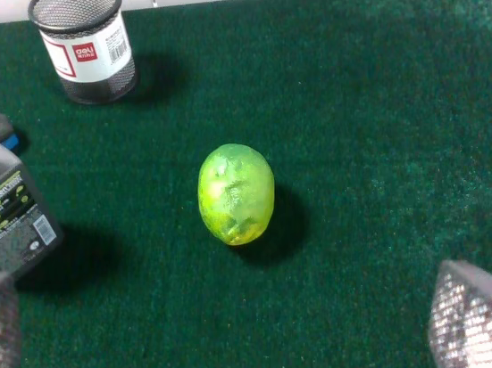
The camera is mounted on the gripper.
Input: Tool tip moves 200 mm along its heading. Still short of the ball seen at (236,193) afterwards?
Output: Yes
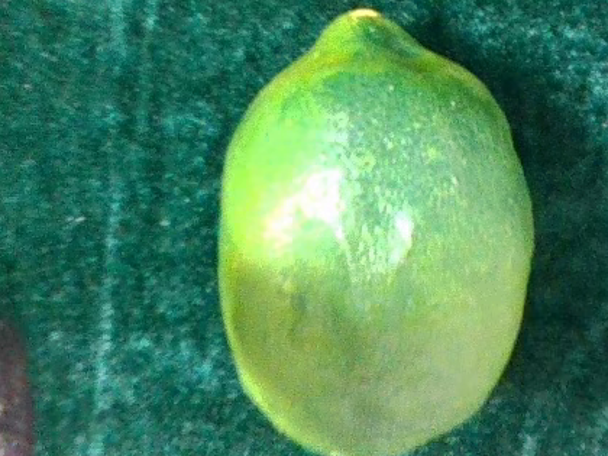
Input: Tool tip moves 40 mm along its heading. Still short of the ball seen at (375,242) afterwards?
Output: No
